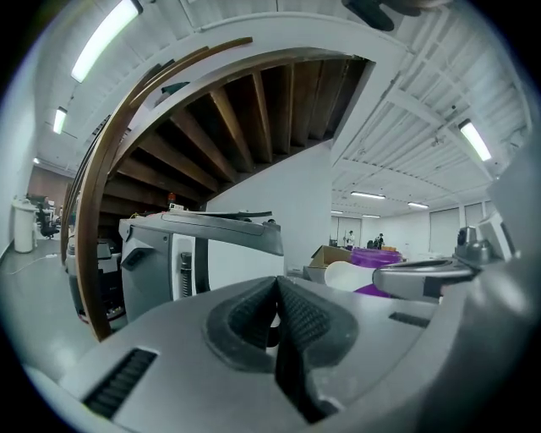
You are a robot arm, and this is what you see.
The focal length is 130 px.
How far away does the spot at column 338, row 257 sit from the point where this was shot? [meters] 1.15
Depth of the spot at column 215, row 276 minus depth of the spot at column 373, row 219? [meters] -4.17
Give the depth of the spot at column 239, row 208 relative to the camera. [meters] 1.64
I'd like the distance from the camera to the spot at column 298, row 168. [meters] 1.68
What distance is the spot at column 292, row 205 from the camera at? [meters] 1.66
